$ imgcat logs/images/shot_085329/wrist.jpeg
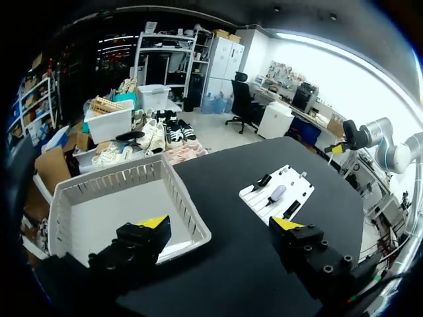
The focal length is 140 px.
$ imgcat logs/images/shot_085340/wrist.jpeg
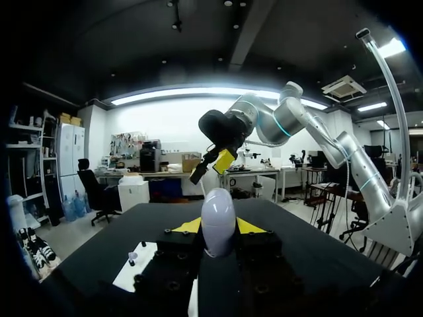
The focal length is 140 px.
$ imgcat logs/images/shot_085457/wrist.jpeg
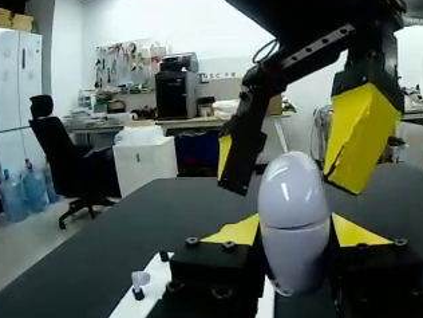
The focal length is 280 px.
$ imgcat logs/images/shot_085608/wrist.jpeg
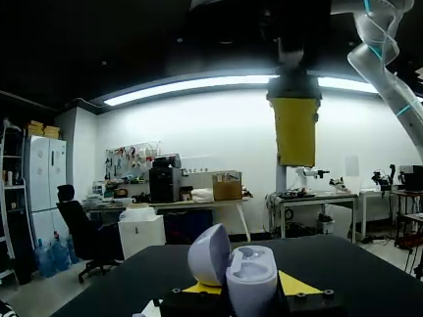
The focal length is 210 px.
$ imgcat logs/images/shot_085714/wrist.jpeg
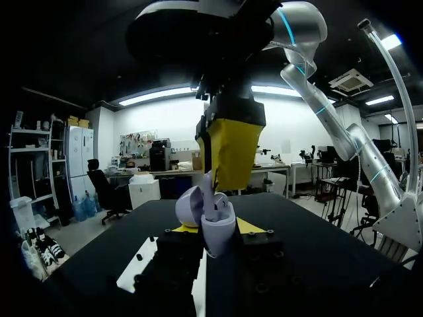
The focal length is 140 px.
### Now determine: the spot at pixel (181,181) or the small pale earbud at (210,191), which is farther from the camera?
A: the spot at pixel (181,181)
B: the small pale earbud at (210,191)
A

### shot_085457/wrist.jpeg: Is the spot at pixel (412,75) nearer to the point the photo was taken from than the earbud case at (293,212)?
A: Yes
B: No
B

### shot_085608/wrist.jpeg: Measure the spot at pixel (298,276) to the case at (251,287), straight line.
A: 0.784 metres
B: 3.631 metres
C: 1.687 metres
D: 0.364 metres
D

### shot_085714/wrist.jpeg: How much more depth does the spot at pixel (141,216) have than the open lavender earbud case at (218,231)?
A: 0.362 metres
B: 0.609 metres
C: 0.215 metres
A

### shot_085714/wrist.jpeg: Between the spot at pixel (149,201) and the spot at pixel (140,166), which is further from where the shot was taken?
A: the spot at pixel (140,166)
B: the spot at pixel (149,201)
A

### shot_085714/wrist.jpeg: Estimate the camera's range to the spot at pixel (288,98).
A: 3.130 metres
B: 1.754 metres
A

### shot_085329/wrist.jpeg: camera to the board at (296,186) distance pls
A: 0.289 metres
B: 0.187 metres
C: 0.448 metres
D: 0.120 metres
C

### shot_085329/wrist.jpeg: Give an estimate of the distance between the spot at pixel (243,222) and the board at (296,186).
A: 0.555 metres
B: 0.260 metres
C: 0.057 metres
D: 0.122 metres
B

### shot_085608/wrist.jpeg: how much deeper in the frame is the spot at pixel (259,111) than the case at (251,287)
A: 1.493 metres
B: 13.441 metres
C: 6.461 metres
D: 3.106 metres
D

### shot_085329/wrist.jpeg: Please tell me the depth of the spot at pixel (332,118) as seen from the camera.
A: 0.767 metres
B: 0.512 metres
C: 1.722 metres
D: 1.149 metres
C

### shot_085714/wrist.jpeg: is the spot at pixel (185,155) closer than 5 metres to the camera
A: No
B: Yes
B

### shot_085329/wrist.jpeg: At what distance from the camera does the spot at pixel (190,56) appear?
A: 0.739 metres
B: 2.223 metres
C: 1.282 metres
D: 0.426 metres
B

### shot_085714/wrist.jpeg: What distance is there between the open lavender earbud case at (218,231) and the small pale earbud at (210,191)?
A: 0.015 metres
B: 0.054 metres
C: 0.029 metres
C

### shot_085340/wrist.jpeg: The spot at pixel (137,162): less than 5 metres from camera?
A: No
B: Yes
B

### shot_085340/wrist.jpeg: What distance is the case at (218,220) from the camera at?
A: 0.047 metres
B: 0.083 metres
B

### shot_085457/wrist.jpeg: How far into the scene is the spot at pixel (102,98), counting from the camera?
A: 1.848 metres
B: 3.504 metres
B

